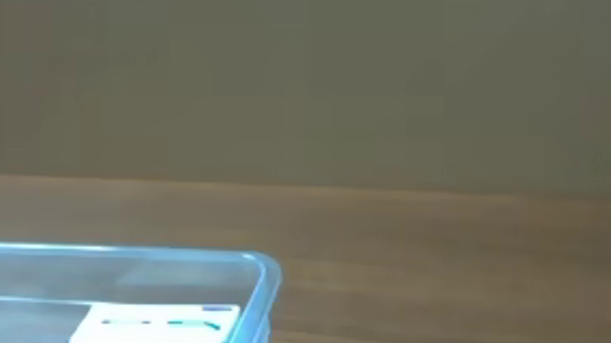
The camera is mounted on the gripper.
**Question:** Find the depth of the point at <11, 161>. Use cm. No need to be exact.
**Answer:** Approximately 75 centimeters.

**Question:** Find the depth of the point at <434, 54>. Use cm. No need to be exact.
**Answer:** Approximately 58 centimeters.

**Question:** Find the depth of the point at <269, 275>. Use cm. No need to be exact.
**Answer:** Approximately 32 centimeters.

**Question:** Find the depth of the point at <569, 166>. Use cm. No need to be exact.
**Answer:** Approximately 59 centimeters.

